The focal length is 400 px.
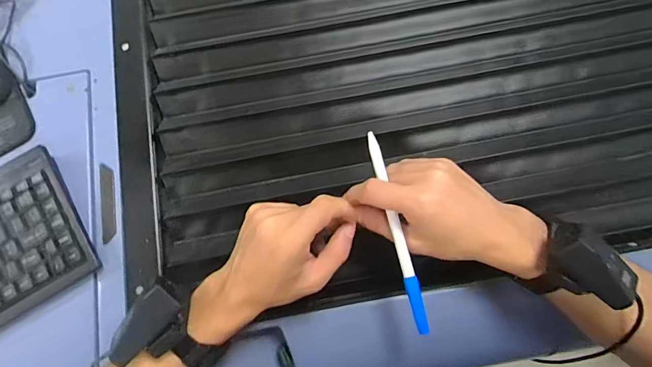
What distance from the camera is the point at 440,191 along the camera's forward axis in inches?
12.20

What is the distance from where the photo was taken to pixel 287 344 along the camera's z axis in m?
0.388

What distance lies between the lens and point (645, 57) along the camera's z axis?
461mm

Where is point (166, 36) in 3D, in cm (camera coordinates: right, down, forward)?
(-19.0, -17.4, 47.6)

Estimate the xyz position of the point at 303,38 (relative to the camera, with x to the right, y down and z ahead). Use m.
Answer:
(-0.027, -0.176, 0.486)

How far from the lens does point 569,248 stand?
297 mm

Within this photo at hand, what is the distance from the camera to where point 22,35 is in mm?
478

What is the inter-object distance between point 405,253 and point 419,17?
302 mm

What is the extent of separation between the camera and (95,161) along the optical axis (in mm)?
437

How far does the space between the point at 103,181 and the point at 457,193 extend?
0.363 m

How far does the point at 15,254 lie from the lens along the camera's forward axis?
391mm

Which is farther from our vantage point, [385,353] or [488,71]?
[488,71]

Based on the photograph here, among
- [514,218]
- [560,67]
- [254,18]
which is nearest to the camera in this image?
[514,218]

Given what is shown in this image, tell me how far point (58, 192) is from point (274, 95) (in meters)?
0.250

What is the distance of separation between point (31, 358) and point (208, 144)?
0.267 meters

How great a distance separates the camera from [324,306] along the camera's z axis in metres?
0.399

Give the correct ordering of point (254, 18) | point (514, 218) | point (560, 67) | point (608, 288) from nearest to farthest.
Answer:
point (608, 288) < point (514, 218) < point (560, 67) < point (254, 18)

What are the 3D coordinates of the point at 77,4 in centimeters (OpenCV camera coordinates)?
(-30.2, -21.7, 48.5)

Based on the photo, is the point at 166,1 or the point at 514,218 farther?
the point at 166,1

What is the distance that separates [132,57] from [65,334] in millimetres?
305

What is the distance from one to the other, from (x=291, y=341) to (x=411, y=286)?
0.449 ft

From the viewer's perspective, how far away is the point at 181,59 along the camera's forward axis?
0.472 metres

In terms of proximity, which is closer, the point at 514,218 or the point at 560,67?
the point at 514,218
